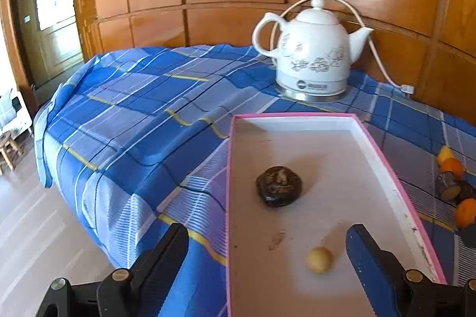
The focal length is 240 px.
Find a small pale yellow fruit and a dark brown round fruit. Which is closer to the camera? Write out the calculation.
Small pale yellow fruit: pixel (319, 259), depth ≈ 18.5 cm
Dark brown round fruit: pixel (279, 186), depth ≈ 24.2 cm
Compare the depths: 18.5 < 24.2
Answer: small pale yellow fruit
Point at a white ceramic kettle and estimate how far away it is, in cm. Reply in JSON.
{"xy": [313, 49], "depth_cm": 37.9}
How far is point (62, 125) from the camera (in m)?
0.393
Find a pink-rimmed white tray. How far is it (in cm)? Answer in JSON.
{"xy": [393, 177], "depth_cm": 25.1}
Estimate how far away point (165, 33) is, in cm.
77.3
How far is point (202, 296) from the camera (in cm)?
17.4
